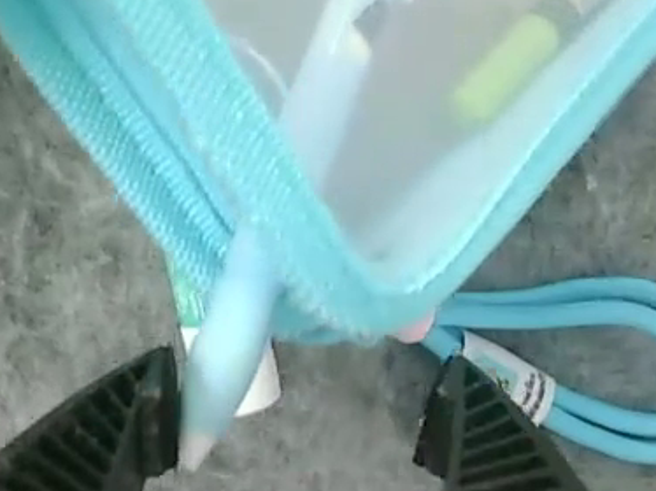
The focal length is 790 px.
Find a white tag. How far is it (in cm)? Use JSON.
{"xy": [528, 383], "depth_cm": 20.1}
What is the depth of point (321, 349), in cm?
19.7
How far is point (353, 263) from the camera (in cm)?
12.7
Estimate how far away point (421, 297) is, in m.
0.135
